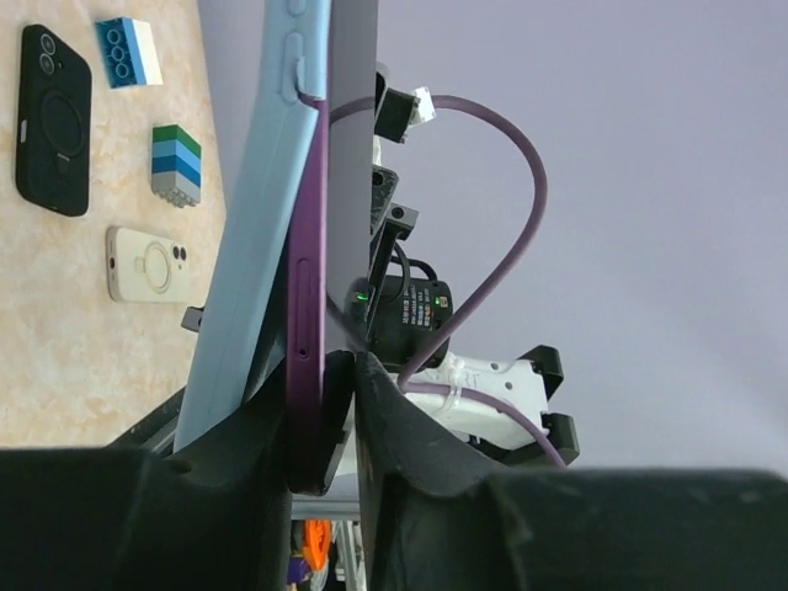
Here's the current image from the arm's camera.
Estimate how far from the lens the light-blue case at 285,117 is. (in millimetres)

96mm

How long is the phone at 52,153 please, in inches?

6.0in

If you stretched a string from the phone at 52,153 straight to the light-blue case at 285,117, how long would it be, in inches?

16.6in

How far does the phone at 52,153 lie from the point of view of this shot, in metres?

0.442m

